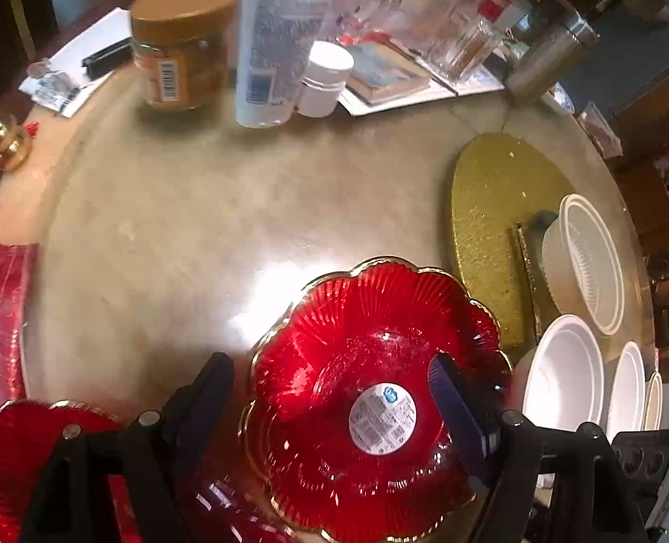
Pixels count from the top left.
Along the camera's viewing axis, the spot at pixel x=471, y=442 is 2.9 inches out.
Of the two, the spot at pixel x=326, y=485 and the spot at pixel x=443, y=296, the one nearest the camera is the spot at pixel x=326, y=485.
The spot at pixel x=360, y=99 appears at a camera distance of 8.8 inches.
